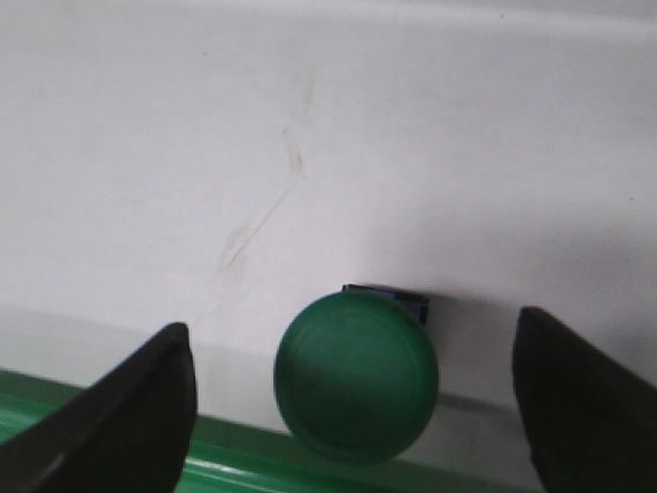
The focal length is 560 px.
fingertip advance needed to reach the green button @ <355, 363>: 1 centimeter
